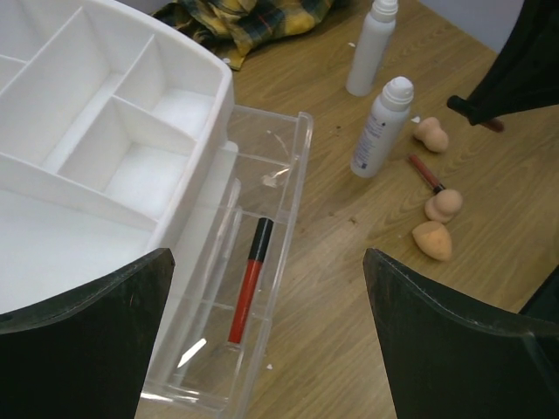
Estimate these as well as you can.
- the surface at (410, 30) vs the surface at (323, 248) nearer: the surface at (323, 248)
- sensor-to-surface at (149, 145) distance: 9.6 inches
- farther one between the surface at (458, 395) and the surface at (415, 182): the surface at (415, 182)
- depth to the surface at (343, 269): 16.9 inches
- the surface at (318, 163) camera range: 19.8 inches
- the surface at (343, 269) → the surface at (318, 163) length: 6.4 inches
